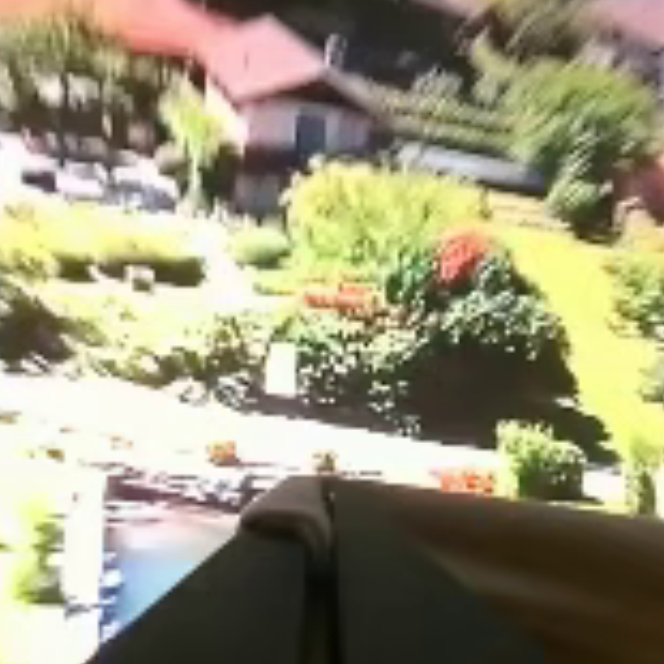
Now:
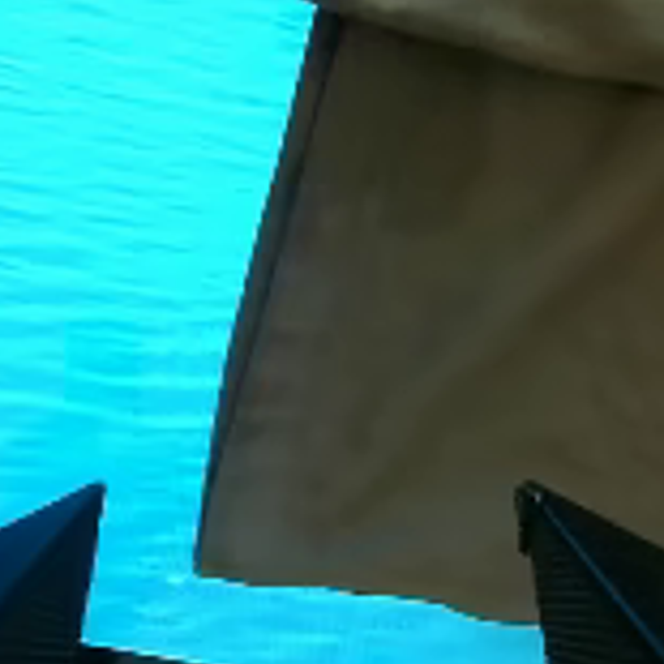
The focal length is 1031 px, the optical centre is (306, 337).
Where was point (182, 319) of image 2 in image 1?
out of view
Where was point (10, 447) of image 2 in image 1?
out of view
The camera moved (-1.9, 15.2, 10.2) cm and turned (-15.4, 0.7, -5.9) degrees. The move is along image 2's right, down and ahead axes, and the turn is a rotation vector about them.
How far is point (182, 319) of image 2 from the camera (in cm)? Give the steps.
Match in image 1: out of view, so can't triangulate
Depth by eye ≈ 30.6 cm
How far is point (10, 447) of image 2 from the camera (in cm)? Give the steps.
Match in image 1: out of view, so can't triangulate
Depth by eye ≈ 29.6 cm
